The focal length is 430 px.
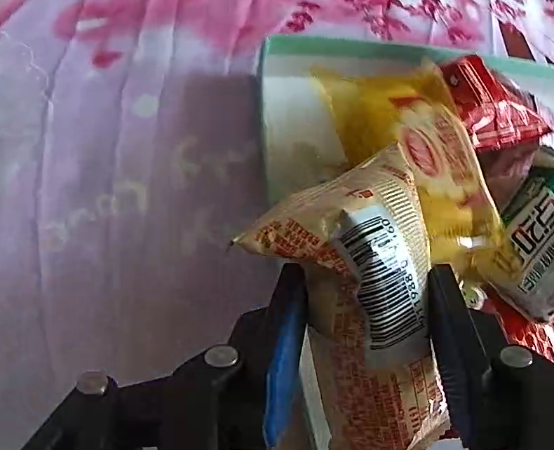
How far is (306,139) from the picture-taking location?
0.682 feet

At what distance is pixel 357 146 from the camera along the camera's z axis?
17.2cm

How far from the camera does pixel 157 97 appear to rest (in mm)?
218

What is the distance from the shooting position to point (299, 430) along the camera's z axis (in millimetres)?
172

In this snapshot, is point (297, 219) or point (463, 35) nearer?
point (297, 219)

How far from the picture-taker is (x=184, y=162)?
0.21 metres

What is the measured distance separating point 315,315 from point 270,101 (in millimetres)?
136

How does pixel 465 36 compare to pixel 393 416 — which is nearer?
pixel 393 416

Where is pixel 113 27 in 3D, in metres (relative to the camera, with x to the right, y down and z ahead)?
(-0.104, -0.114, 0.229)

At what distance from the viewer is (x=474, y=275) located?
0.17 m

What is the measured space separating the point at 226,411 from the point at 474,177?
12.0 cm

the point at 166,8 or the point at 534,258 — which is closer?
the point at 534,258

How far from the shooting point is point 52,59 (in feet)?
0.70

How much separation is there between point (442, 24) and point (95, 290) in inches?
11.47

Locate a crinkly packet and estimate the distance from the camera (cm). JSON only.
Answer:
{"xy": [372, 303], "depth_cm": 9.9}

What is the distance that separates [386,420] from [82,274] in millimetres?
141

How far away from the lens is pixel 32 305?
0.17 meters

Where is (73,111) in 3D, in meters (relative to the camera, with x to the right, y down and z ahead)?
(-0.111, -0.055, 0.206)
